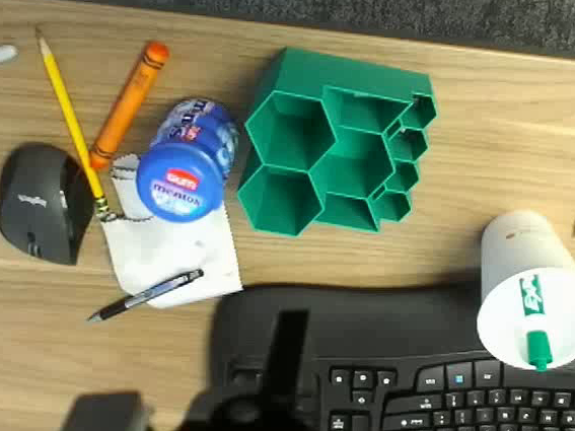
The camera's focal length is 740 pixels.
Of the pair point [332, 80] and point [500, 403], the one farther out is point [500, 403].
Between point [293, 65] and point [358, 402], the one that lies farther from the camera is point [358, 402].
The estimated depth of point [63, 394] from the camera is 724 millimetres.
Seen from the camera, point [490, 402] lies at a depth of 626 millimetres.
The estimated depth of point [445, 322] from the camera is 610 millimetres.
